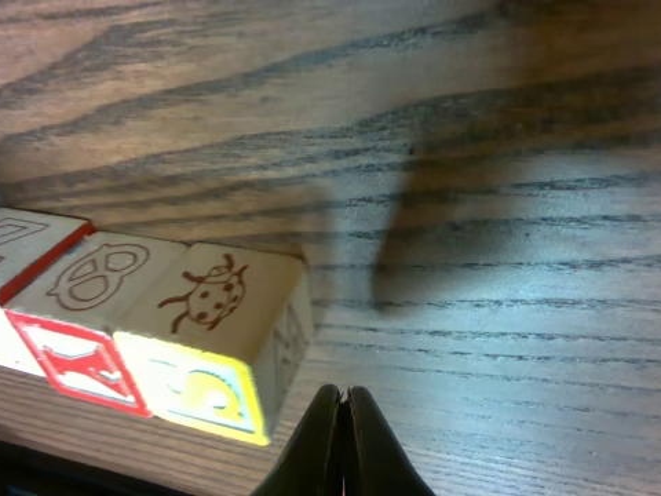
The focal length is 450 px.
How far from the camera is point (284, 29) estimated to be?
0.241 ft

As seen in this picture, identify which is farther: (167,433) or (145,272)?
(167,433)

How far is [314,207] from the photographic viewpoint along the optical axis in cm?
9.2

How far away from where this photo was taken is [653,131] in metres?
0.07

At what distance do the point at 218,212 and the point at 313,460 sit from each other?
5.9cm

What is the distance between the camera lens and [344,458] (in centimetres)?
7.7

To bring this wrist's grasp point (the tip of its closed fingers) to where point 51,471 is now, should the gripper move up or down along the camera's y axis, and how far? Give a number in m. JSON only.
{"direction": "down", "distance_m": 0.086}

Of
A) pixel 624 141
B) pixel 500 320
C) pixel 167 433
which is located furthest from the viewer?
pixel 167 433

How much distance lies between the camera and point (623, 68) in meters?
0.06

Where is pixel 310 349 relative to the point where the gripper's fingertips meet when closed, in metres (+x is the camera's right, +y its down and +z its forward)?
(-0.008, -0.007, 0.026)

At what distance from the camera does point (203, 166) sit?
9.5 cm

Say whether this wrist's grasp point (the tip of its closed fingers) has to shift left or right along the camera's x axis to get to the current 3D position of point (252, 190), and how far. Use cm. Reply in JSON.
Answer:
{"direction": "left", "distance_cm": 1.9}

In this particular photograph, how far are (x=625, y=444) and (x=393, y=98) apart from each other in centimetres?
10.0

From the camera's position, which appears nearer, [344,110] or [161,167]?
[344,110]

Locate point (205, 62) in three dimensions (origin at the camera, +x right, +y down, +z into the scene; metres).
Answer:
(-0.023, -0.034, 0.081)

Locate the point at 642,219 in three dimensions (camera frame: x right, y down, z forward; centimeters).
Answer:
(5.2, -0.5, 7.3)

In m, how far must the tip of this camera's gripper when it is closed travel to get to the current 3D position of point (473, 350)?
0.03

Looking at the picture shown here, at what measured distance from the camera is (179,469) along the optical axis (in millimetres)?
204

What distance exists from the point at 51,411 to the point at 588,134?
240 millimetres

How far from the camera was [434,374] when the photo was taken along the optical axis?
11.2 centimetres

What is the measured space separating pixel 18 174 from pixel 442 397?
124mm

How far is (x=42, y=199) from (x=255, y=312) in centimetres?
7.3

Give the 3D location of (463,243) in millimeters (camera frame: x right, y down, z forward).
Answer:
(26, -1, 87)

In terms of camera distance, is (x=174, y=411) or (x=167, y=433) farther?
(x=167, y=433)

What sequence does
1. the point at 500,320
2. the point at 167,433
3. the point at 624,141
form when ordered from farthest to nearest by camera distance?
the point at 167,433
the point at 500,320
the point at 624,141

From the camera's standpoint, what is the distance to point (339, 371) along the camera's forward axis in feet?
0.40

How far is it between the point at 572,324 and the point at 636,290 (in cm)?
1.4
